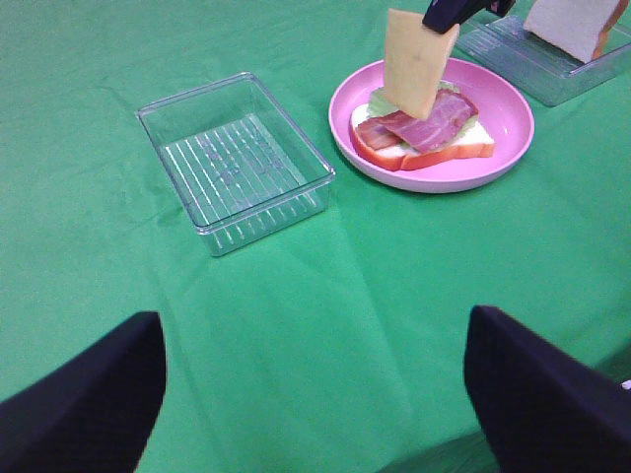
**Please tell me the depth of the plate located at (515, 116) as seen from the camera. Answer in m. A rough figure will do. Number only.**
0.52

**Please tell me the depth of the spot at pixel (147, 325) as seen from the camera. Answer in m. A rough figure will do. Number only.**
0.11

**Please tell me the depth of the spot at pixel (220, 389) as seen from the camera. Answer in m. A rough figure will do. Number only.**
0.36

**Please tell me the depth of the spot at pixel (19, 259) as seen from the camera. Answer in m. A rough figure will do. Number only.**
0.44

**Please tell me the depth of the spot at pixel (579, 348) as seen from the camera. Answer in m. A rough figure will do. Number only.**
0.37

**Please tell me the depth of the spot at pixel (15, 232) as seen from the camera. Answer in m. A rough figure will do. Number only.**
0.47

